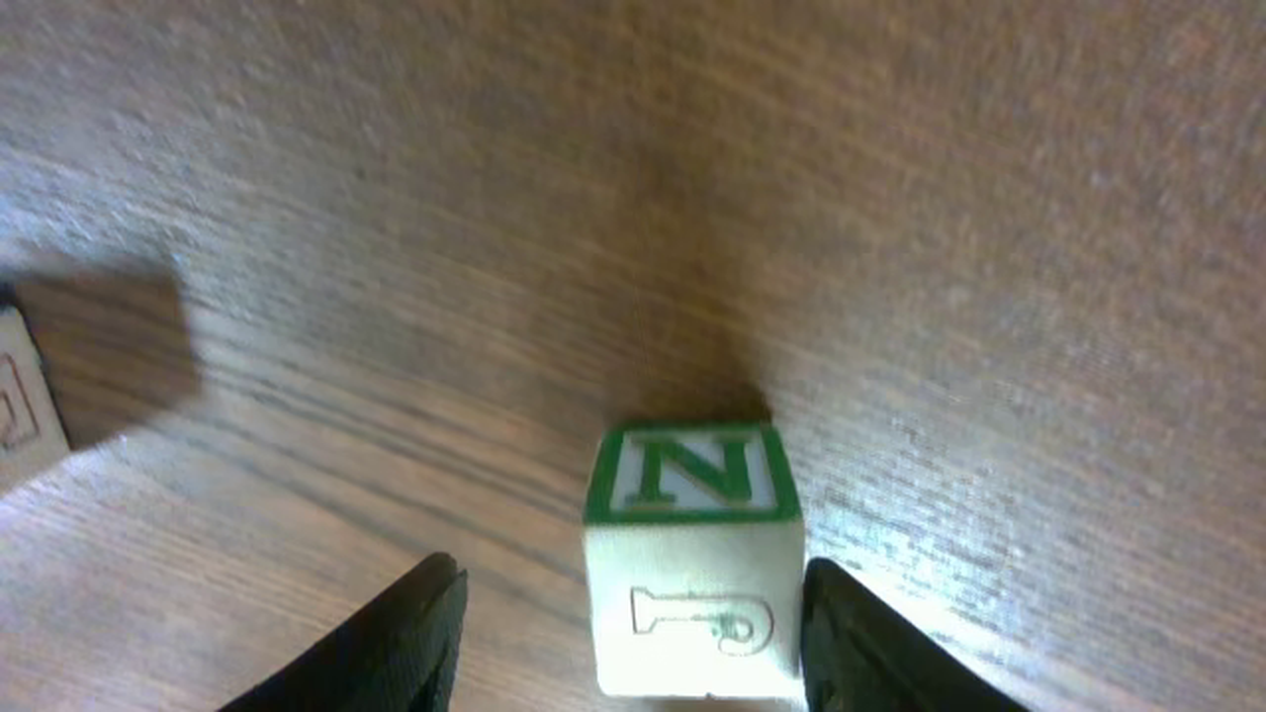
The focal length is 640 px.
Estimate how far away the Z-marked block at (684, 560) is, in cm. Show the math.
Actual size ≈ 3.0 cm
Edges: (586, 560), (802, 560)
Size in pixels = 802 - 586 = 216 px
Distance from the camera = focal length × actual size / size in pixels = 640 × 3.0 / 216 = 8.9 cm
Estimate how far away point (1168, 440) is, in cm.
10.5
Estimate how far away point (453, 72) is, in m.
0.09
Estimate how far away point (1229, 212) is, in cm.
9.3
